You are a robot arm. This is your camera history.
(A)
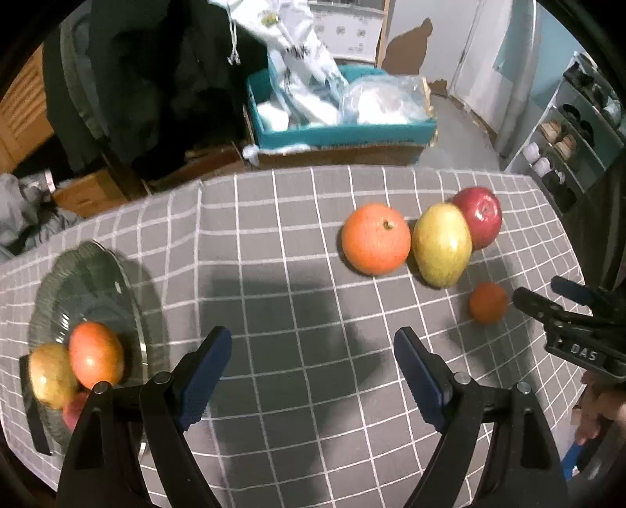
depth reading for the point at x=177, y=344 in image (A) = 7 inches
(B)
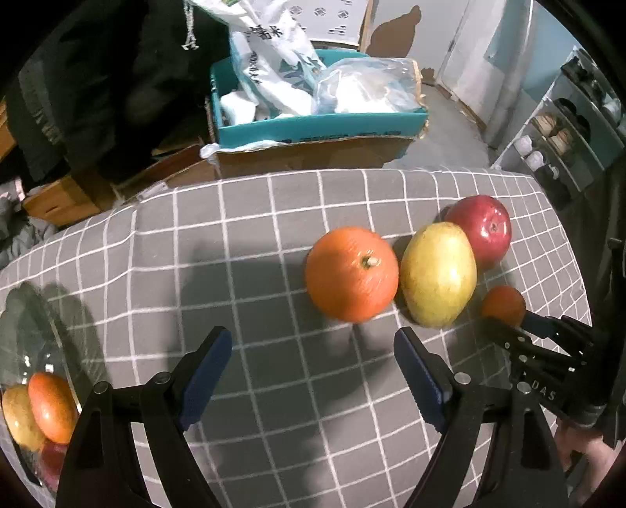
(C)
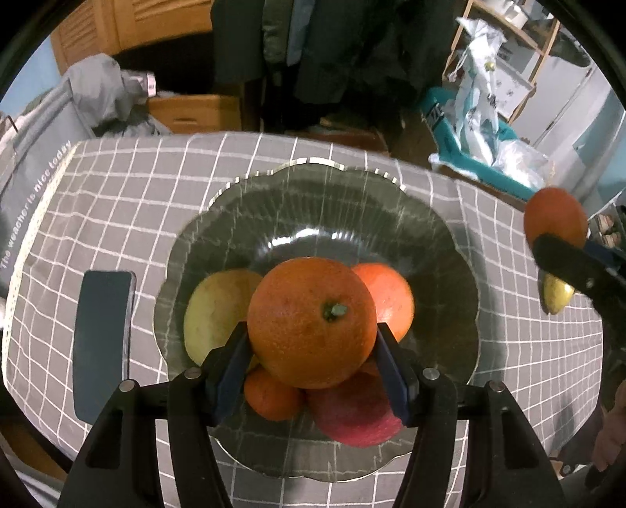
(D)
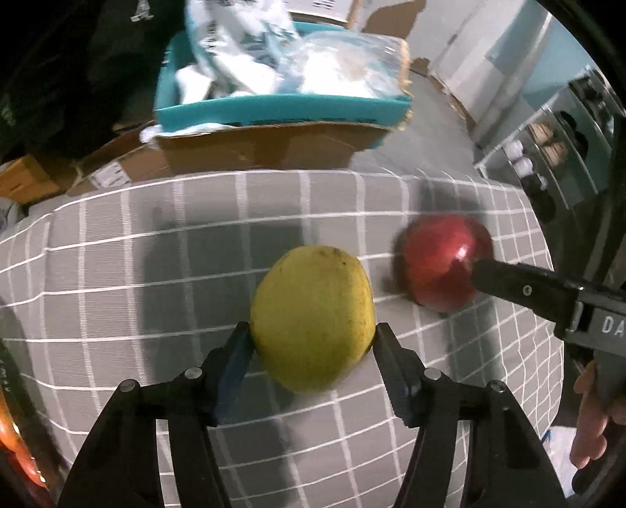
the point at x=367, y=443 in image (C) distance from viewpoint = 4 inches
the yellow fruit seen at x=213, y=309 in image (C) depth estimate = 5 inches
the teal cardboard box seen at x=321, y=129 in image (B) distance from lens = 12 inches
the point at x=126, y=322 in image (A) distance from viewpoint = 7 inches
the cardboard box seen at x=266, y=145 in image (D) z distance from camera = 12 inches
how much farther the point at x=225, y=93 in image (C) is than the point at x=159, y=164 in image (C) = 11 inches
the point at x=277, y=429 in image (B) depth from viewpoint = 5 inches
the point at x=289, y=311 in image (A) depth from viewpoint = 8 inches
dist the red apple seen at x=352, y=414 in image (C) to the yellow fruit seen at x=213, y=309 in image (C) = 4 inches
